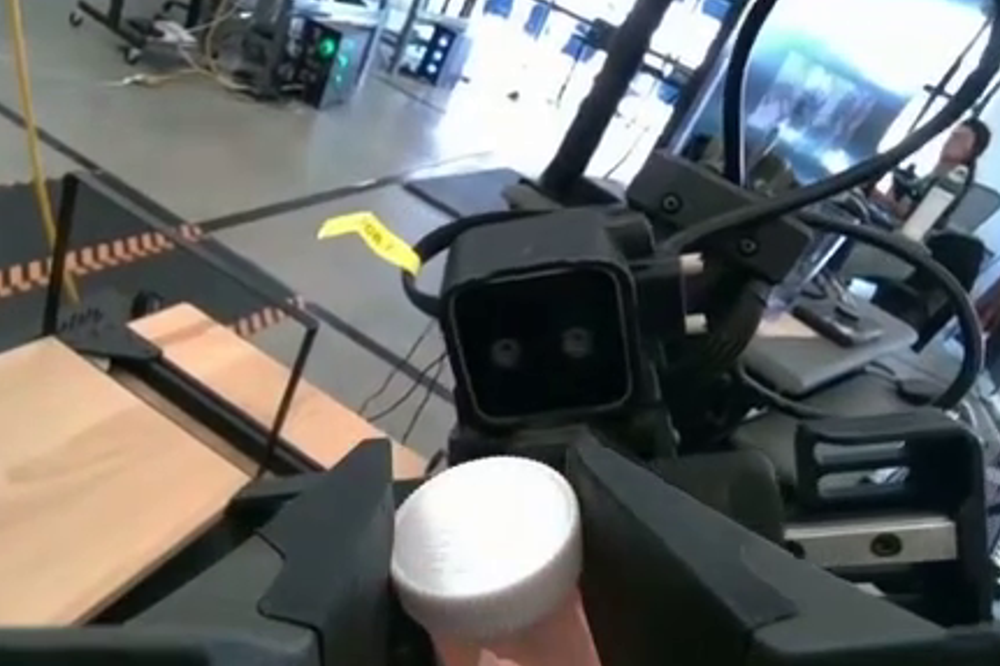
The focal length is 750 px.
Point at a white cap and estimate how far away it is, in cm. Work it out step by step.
Location: (483, 567)
Edge pixels: (484, 460), (484, 636)
Apparent span = 636 − 460 = 176 px
True span ≈ 2.3 cm
Distance from the camera = focal length × true span / apparent span = 750 × 2.3 / 176 = 9.8 cm
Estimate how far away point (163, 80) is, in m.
3.969
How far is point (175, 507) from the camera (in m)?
0.466
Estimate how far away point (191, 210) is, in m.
2.887
